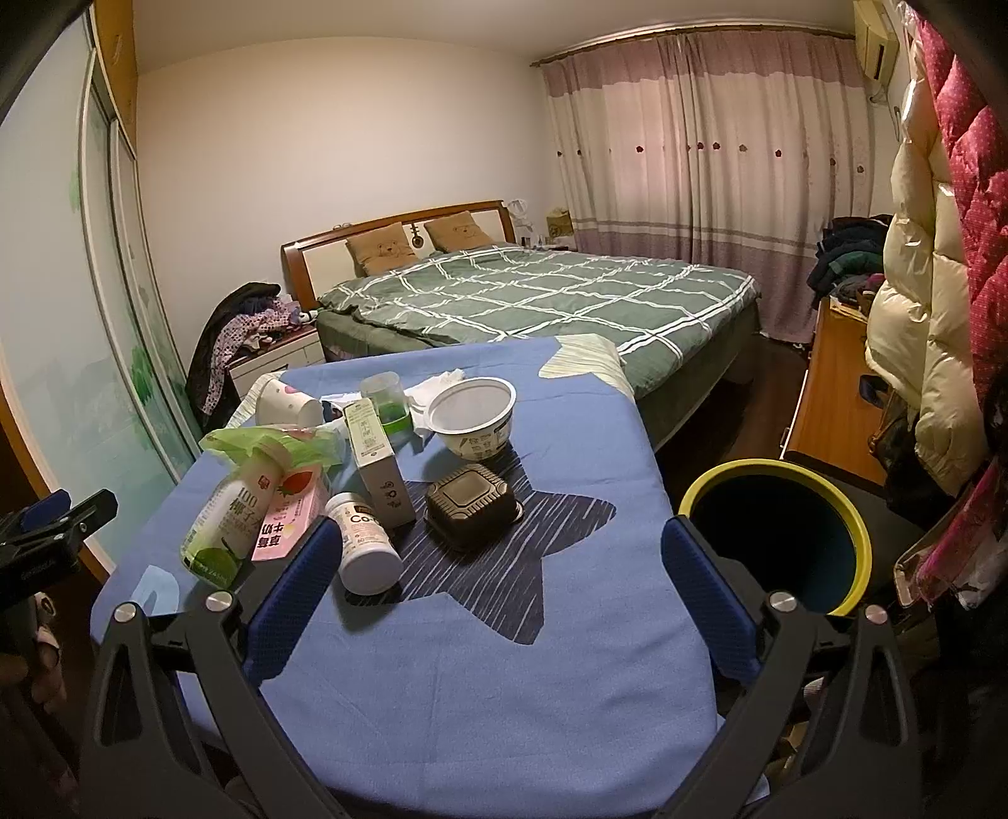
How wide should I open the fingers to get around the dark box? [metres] 0.074
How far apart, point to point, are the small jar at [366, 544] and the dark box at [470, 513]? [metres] 0.084
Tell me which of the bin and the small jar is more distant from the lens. bin
